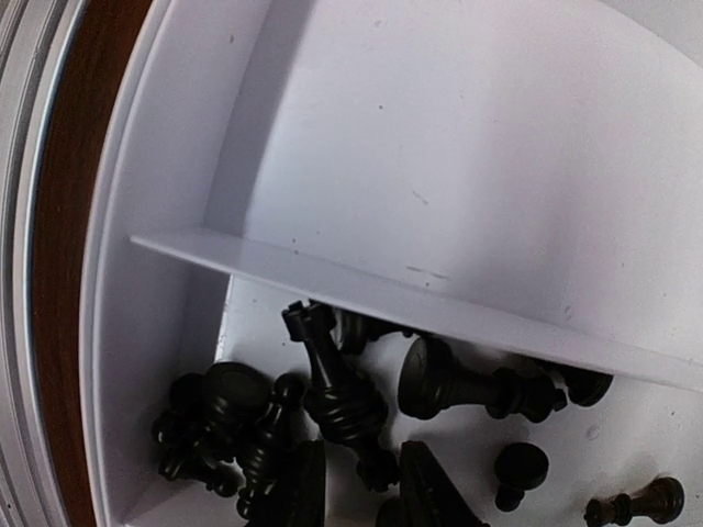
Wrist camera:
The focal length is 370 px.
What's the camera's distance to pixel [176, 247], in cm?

6.3 centimetres

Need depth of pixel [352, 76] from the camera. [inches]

3.3 inches

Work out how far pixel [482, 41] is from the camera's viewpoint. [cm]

8.1 centimetres

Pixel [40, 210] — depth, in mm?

95 millimetres

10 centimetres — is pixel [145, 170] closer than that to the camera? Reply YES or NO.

YES

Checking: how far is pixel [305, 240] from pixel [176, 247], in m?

0.034 metres

